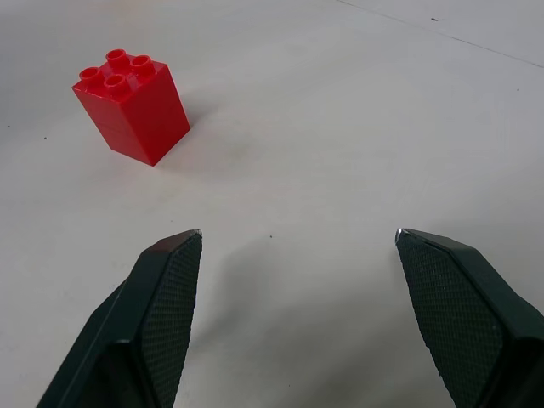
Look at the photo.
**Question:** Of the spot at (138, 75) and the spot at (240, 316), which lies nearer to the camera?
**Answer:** the spot at (240, 316)

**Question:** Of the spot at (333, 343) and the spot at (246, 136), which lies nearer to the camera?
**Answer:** the spot at (333, 343)

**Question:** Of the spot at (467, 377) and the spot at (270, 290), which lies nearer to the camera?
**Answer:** the spot at (467, 377)

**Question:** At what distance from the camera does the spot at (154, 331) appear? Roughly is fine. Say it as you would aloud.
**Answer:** sixty-three millimetres

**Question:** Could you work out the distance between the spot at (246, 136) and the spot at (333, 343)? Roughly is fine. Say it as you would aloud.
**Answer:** one hundred three millimetres

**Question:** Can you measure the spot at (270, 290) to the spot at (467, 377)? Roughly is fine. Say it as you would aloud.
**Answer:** sixty-one millimetres

